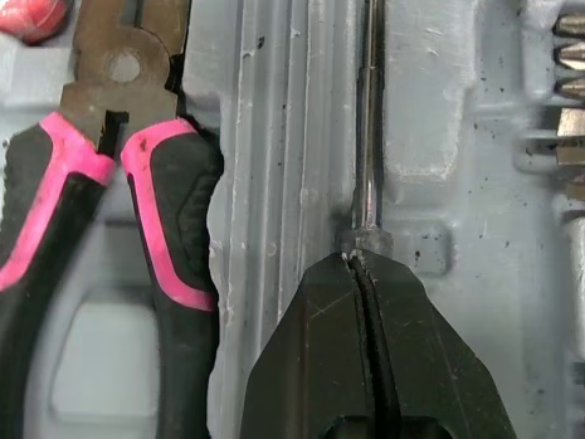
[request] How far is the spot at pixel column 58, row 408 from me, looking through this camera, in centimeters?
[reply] Looks like 11.3 cm.
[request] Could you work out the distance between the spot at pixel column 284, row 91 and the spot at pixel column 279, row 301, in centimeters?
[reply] approx 4.7 cm
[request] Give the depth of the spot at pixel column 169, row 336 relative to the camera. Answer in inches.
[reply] 4.3 in.
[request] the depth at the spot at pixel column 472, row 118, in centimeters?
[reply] Looks like 11.3 cm.
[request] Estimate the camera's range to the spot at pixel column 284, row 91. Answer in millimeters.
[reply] Its depth is about 113 mm.
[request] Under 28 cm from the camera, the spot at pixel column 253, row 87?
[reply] Yes
